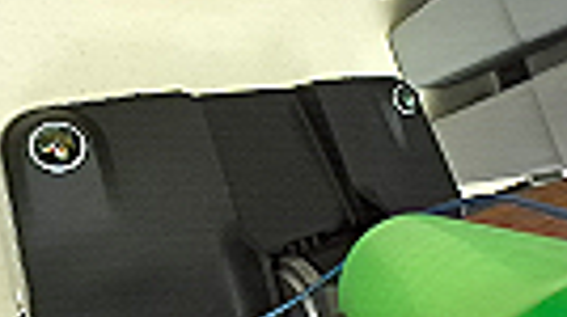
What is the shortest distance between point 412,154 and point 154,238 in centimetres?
43.8

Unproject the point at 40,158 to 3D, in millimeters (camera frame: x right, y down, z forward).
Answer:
(-253, 0, 403)

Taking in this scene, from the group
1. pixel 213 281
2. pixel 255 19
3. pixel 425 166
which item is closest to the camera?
pixel 213 281

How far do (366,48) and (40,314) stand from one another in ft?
3.187

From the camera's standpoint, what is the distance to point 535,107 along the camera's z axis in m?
0.815

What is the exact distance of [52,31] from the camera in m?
0.722

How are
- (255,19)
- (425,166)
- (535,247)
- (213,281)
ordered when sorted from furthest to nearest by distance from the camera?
(255,19) > (425,166) > (213,281) > (535,247)

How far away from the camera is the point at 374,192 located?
0.578m

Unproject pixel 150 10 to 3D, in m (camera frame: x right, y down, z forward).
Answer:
(-0.280, -0.312, 0.822)

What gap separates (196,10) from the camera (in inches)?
34.41

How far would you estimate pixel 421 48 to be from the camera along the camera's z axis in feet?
3.505

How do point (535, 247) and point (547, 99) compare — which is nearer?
point (535, 247)

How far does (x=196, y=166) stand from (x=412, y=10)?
3.371 feet

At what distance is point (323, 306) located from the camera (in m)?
0.367

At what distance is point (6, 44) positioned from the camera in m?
0.682

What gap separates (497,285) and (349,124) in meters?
0.515

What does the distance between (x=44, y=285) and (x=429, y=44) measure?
1.016 m

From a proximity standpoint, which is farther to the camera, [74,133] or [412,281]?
[74,133]

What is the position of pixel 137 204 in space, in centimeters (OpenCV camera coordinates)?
(-16.3, 5.2, 43.1)

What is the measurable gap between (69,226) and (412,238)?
1.223ft

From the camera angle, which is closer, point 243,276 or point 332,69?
point 243,276

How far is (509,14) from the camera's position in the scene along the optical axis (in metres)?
0.820

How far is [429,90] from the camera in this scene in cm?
109.6
